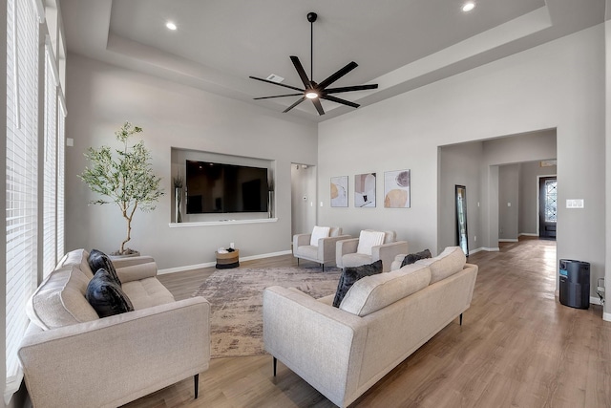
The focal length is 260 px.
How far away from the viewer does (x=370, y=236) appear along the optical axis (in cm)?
450

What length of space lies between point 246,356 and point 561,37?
5410 mm

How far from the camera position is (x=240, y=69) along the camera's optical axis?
4.71 metres

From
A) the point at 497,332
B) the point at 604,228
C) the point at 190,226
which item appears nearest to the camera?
the point at 497,332

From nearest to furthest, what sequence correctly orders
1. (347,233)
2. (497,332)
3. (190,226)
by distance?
(497,332) → (190,226) → (347,233)

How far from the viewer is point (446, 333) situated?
2.54 m

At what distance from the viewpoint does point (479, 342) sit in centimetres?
237

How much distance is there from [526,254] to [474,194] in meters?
1.85

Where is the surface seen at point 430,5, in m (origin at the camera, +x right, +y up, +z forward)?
(1.53, 2.43, 3.19)

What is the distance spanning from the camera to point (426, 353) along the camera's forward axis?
7.26 feet

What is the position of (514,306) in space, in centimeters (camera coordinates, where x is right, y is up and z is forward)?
(255, -125, 318)

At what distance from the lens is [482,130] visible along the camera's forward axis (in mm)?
4219

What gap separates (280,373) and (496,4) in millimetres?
4678

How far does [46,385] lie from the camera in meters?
1.22

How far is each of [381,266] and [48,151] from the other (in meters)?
3.18

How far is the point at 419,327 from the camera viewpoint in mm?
1908

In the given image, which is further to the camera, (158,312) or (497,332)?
(497,332)

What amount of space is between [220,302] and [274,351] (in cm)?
166

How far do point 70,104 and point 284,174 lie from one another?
3.93m

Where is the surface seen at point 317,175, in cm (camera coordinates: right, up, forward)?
(33, 78, 711)

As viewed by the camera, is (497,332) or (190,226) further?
(190,226)

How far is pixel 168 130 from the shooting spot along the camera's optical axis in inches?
183

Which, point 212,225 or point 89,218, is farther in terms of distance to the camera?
point 212,225
